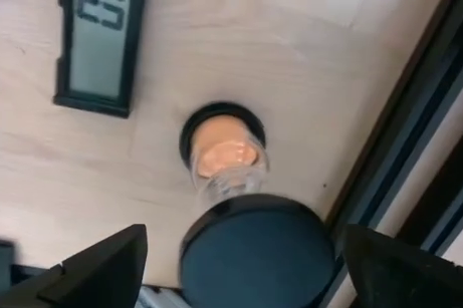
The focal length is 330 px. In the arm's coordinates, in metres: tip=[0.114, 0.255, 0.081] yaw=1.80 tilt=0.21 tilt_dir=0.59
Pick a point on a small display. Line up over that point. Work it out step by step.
Small display: pixel (102, 20)
Spot straight below the gripper: (244, 236)
Offset right in the picture ≈ -0.053 m
Offset up in the picture ≈ 0.058 m
Picture right, in the arm's axes = (cos(yaw), sin(yaw)) = (cos(1.80), sin(1.80)) = (-0.227, 0.974)
Picture up, in the arm's axes = (-sin(yaw), cos(yaw)) = (-0.974, -0.227)
Move = offset right × picture right + offset up × picture up = -0.053 × (-0.227, 0.974) + 0.058 × (-0.974, -0.227) = (-0.044, -0.065) m
Goal = tip + move = (0.114, 0.255) + (-0.044, -0.065) = (0.070, 0.190) m
Length of the move = √((-0.044)² + (-0.065)²) = 0.078 m
Lined up to begin with (within 0.02 m)? 0.078 ≥ 0.02, so no
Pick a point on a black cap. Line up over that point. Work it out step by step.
Black cap: pixel (256, 264)
Spot straight below the gripper: (244, 236)
Offset right in the picture ≈ 0.002 m
Offset up in the picture ≈ -0.003 m
Picture right, in the arm's axes = (cos(yaw), sin(yaw)) = (cos(1.80), sin(1.80)) = (-0.227, 0.974)
Picture up, in the arm's axes = (-sin(yaw), cos(yaw)) = (-0.974, -0.227)
Move = offset right × picture right + offset up × picture up = 0.002 × (-0.227, 0.974) + (-0.003) × (-0.974, -0.227) = (0.002, 0.003) m
Goal = tip + move = (0.114, 0.255) + (0.002, 0.003) = (0.116, 0.258) m
Length of the move = √(0.002² + 0.003²) = 0.004 m
Lined up to begin with (within 0.02 m)? 0.004 < 0.02, so yes
